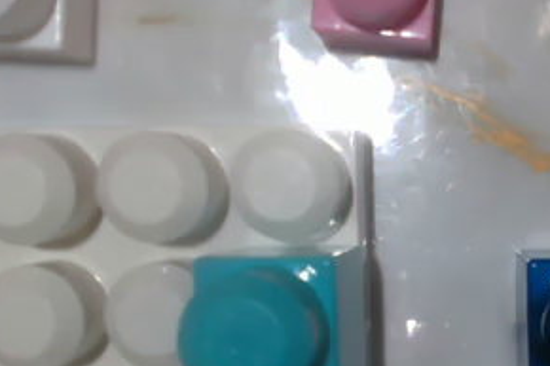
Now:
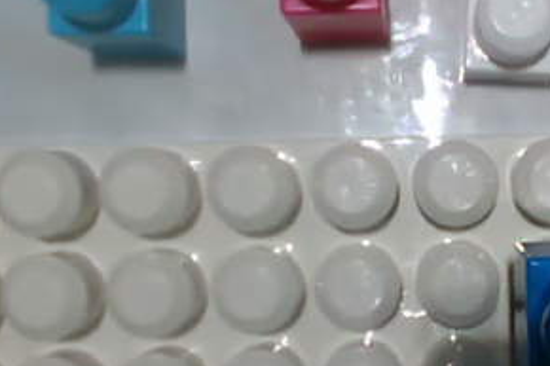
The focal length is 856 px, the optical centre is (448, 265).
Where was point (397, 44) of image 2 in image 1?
out of view
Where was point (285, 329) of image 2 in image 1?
out of view
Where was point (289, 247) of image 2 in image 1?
out of view
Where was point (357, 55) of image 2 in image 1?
out of view
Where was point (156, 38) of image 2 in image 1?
out of view
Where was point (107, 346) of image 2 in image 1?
out of view
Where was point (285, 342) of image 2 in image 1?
out of view
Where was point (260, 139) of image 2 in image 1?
out of view
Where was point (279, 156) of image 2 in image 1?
out of view
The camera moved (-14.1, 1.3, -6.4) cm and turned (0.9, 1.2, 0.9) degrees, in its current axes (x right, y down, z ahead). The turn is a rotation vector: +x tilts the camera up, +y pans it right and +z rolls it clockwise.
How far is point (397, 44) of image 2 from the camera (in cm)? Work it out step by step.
Same point in image 1: out of view, so can't triangulate
Estimated depth ≈ 30.1 cm
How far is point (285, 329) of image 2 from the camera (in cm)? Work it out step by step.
Same point in image 1: out of view, so can't triangulate
Estimated depth ≈ 27.9 cm
